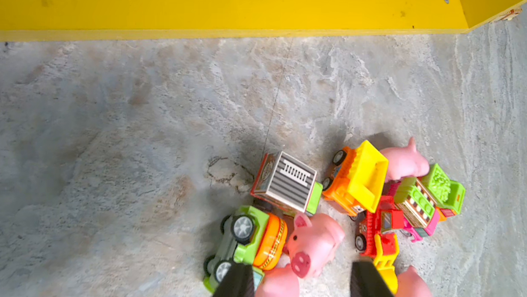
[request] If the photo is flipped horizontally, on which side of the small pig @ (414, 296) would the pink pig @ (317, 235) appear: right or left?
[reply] right
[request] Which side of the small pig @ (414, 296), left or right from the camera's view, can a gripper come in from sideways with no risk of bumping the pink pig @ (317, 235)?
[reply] right
